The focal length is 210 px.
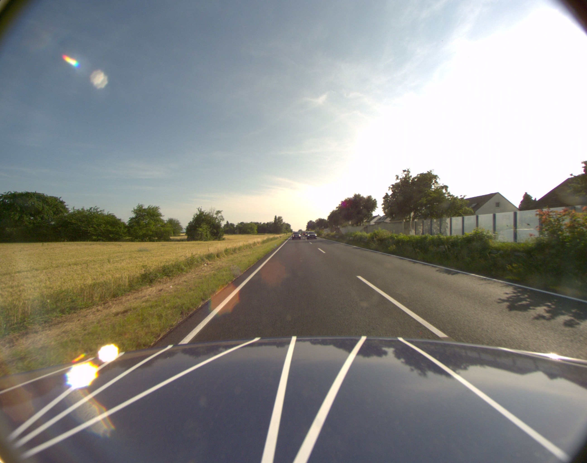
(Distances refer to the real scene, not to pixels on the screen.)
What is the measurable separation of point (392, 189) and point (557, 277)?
4722 centimetres

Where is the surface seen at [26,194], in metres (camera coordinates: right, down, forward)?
(-55.01, -8.15, 42.23)

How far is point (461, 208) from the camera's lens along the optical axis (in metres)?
31.3

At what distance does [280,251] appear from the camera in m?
17.3

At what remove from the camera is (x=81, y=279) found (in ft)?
28.0

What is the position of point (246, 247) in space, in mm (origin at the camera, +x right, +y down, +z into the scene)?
(-6570, 1876, 28203)

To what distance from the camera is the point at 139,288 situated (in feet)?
29.5

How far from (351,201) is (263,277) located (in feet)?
252

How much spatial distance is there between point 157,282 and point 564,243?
1458 centimetres

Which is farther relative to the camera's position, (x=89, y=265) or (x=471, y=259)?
(x=89, y=265)

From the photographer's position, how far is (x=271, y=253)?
15977mm

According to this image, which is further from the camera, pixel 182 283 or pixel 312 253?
pixel 312 253

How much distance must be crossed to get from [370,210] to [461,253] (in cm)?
7145

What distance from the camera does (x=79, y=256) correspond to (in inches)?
729

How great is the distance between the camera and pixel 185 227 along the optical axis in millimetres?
50638

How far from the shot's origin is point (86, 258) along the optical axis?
1708 centimetres

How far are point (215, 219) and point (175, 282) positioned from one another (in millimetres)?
45170

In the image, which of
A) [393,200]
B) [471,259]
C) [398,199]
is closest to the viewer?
[471,259]

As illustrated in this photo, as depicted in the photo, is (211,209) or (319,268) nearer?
(319,268)

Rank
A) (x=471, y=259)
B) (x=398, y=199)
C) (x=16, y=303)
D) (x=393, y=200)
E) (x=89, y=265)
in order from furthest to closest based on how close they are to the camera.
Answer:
(x=393, y=200) → (x=398, y=199) → (x=89, y=265) → (x=471, y=259) → (x=16, y=303)

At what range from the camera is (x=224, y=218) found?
65001mm

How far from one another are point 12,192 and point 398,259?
231ft

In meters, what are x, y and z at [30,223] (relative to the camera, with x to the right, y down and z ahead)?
(-53.69, -2.02, 41.84)
